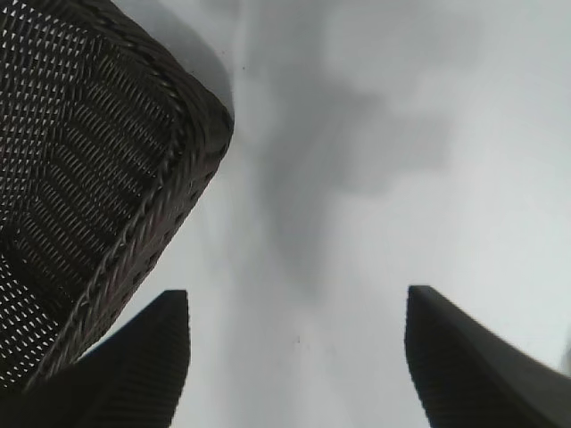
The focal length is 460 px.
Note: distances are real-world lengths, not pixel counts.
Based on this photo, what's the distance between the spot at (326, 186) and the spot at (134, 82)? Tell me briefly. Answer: 0.164 m or so.
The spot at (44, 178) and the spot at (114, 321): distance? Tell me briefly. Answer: Estimated: 0.130 m.
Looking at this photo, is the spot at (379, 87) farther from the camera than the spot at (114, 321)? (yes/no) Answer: No.
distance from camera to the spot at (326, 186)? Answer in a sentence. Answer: It's about 0.288 m away.
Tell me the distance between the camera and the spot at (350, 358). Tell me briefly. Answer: Approximately 0.283 m.
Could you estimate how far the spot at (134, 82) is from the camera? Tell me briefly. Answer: 0.335 m or so.
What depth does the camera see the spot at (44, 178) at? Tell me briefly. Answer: Close to 0.369 m.
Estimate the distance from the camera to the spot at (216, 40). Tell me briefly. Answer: About 0.316 m.
